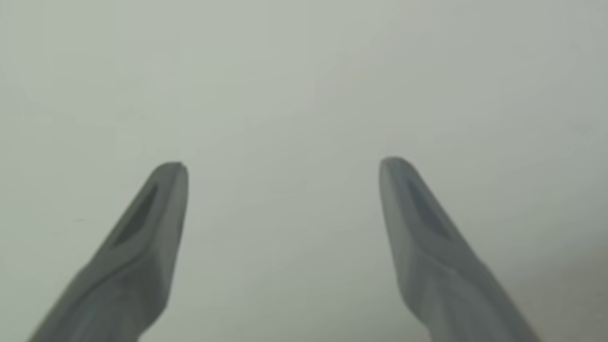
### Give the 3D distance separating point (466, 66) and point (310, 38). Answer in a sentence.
In the real scene, point (466, 66) and point (310, 38) are separated by 8.1 inches, point to point.

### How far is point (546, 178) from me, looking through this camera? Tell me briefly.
The depth of point (546, 178) is 26.4 inches.

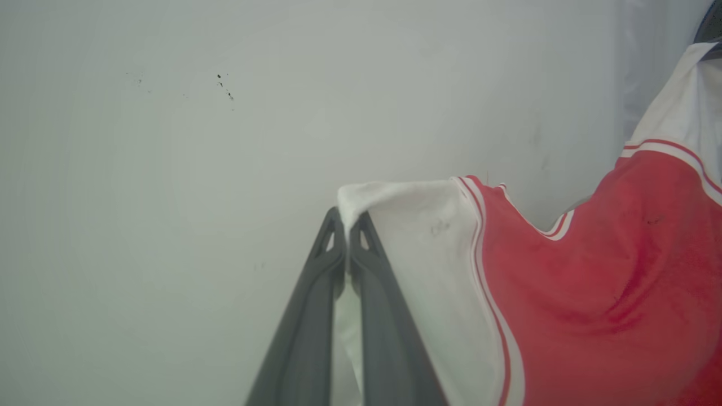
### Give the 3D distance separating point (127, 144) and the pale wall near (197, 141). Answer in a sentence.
In the real scene, point (127, 144) and the pale wall near (197, 141) are separated by 3.2 inches, point to point.

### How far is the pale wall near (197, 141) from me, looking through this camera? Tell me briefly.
The depth of the pale wall near (197, 141) is 14.6 inches.

